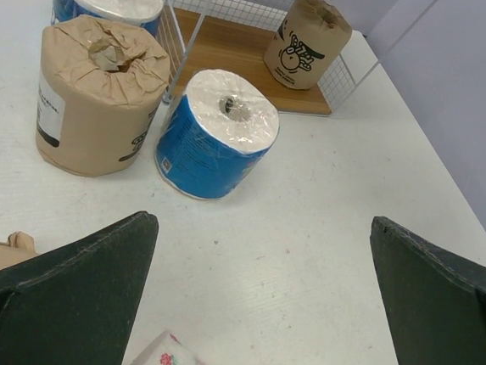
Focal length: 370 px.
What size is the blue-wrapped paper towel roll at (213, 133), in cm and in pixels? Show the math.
Actual size ≈ 14.3 cm
Opposite edges: (173, 185), (252, 85)
Apparent size = √((252 − 173)² + (185 − 85)²) = 127 px
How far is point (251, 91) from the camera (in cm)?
41.8
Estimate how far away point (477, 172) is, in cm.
76.6
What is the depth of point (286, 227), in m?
0.472
